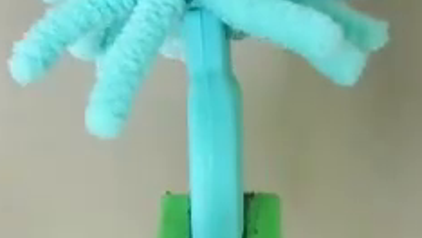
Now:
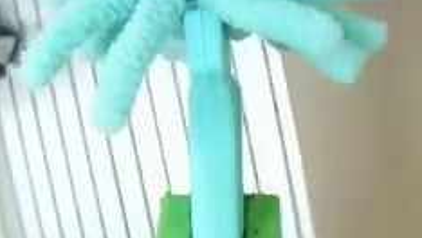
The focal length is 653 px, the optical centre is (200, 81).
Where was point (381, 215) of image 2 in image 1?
out of view
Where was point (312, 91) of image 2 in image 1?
out of view
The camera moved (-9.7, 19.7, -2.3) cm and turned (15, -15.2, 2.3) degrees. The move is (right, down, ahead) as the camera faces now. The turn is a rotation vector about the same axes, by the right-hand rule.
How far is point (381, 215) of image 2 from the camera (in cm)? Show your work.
Match in image 1: out of view, so can't triangulate
Depth ≈ 33.7 cm
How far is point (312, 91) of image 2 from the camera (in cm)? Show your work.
Match in image 1: out of view, so can't triangulate
Depth ≈ 35.0 cm
